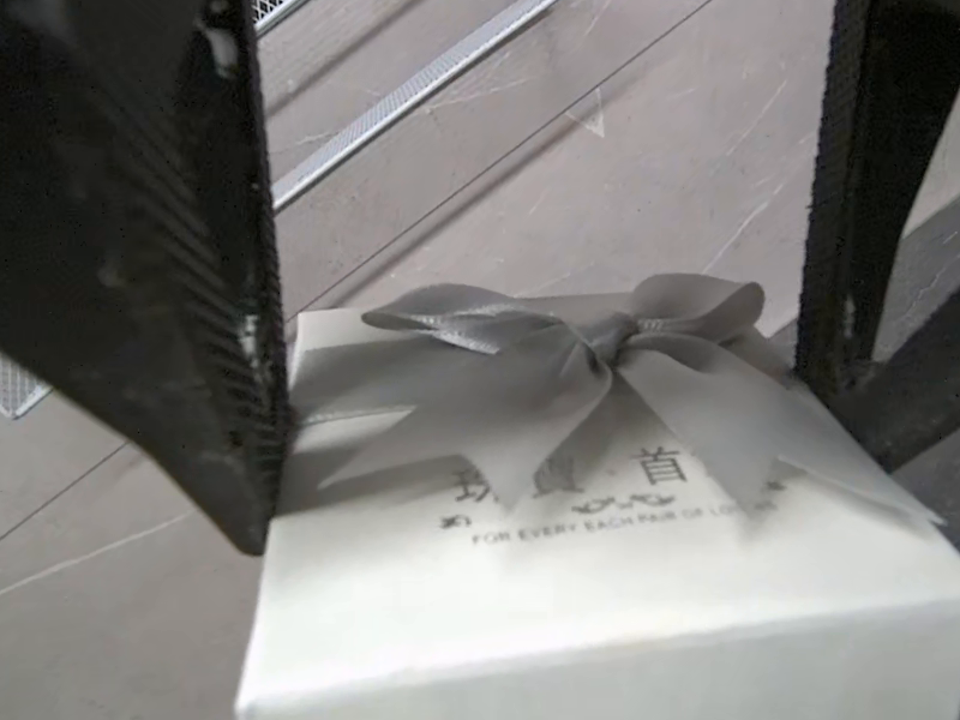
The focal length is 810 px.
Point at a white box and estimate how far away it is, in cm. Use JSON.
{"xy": [593, 648], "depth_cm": 7.7}
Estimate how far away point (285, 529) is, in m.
0.09
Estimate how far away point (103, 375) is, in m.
0.06
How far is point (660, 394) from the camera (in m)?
0.11
